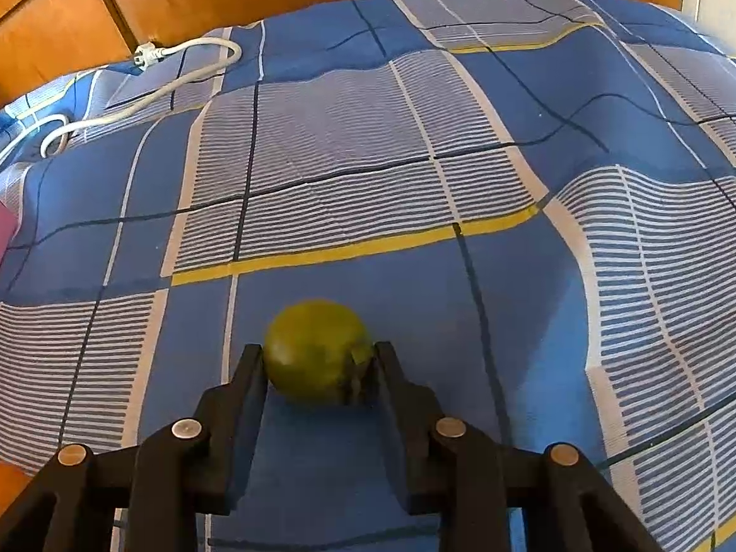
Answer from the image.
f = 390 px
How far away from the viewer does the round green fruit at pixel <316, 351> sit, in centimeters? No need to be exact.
11 centimeters
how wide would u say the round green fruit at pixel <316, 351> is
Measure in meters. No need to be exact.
0.03 meters
